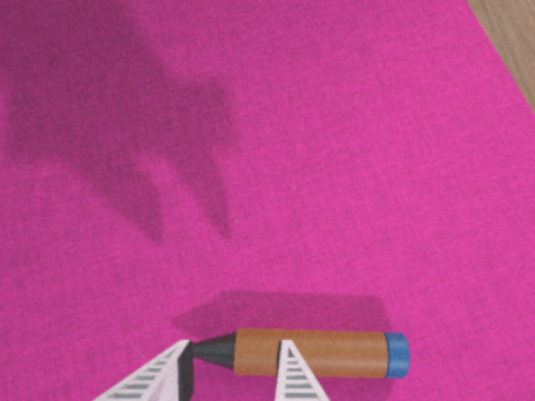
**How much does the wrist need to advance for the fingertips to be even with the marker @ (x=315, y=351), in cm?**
3.6 cm

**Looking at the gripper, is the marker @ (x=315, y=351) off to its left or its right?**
Right

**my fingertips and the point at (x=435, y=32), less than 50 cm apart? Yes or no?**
Yes

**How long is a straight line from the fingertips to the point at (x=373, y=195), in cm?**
11.6 cm

